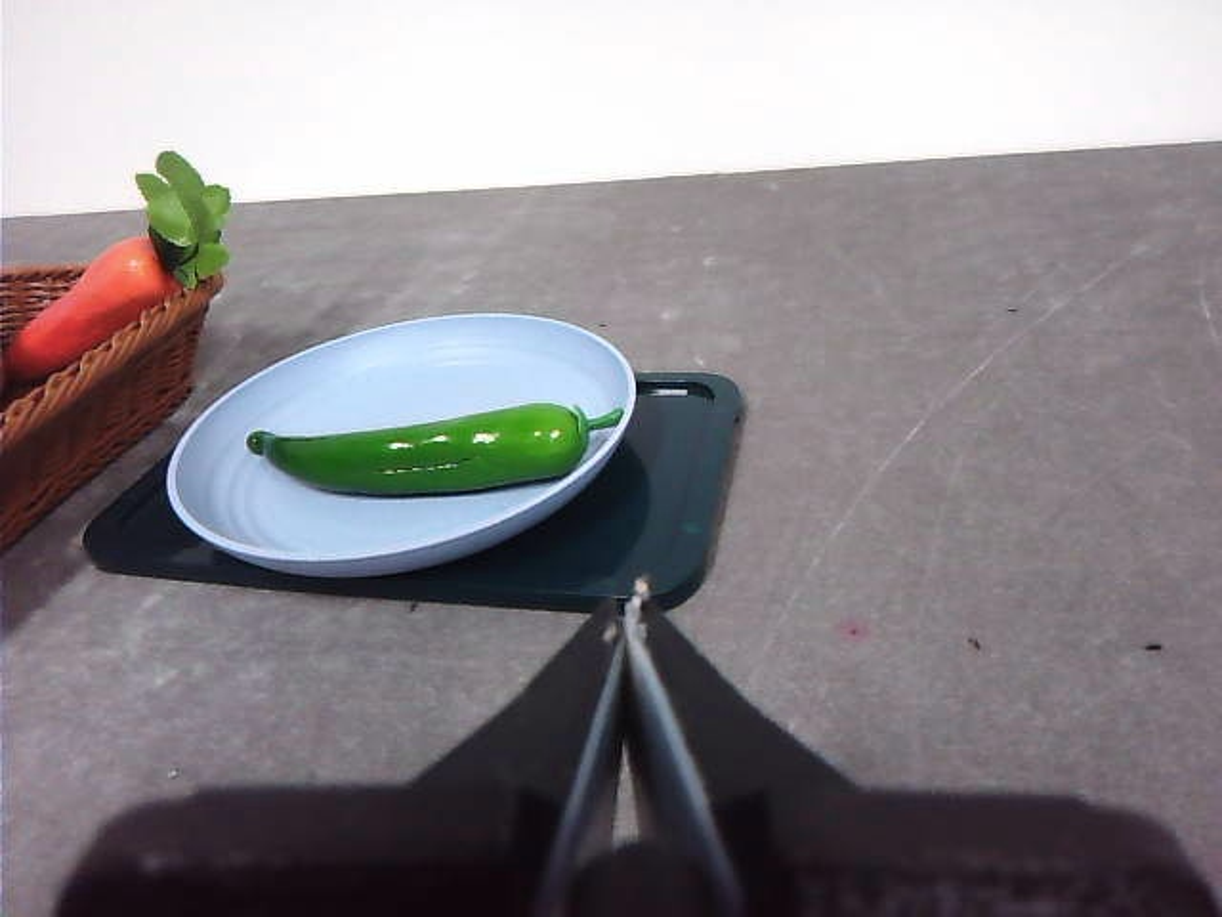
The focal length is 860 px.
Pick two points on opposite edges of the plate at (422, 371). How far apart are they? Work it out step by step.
Actual span ≈ 18.8 cm
Edge pixels: (172, 505), (634, 389)
Span in pixels = √((634 − 172)² + (505 − 389)²) = 476 px
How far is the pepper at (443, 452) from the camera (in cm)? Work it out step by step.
Actual span ≈ 13.4 cm
Edge pixels: (280, 469), (588, 438)
Span in pixels = √((588 − 280)² + (469 − 438)²) = 310 px
Distance from the camera = focal length × actual span / span in pixels = 860 × 13.4 / 310 = 37.2 cm
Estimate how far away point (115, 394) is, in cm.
41.2
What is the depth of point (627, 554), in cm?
32.6
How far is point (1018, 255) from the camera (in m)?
0.513
